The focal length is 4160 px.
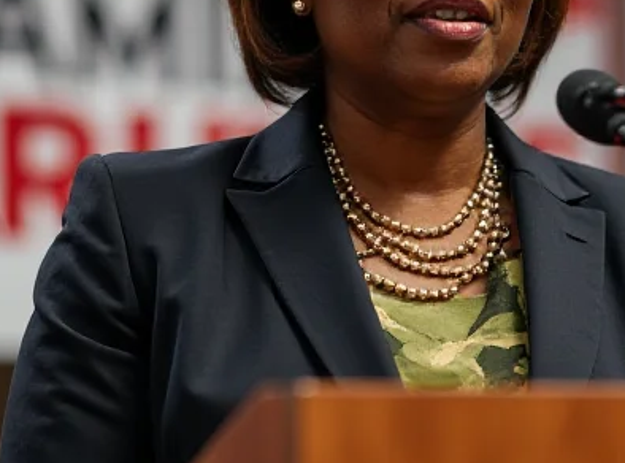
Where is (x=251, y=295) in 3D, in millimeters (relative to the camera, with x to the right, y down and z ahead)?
(-57, 60, 3862)

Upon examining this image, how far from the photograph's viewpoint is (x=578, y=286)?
13.1 ft

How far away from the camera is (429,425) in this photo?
261 cm

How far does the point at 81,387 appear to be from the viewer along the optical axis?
12.5 ft

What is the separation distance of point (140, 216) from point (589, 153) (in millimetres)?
6613

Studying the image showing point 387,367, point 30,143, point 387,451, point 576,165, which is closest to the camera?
point 387,451

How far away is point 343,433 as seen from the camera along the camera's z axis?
8.37 feet

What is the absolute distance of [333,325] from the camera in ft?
12.4

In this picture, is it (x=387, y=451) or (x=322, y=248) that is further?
(x=322, y=248)

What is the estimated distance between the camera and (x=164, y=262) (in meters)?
3.89

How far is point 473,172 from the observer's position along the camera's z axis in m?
4.29

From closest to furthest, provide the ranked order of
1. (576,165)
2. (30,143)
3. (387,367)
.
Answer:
(387,367), (576,165), (30,143)

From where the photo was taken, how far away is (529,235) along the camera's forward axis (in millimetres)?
4077

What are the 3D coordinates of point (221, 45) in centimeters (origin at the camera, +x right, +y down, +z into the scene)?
(-22, -45, 997)

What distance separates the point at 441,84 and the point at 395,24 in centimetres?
7

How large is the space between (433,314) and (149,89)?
5.85 m

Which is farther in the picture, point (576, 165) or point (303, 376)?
point (576, 165)

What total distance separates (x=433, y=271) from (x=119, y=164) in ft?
1.07

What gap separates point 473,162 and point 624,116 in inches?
8.6

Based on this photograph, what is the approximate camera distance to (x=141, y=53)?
9841 millimetres

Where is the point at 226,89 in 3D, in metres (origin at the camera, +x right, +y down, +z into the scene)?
(-0.21, -0.34, 9.93)

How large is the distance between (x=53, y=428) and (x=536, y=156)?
2.56 ft

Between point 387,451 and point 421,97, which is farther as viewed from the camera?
point 421,97
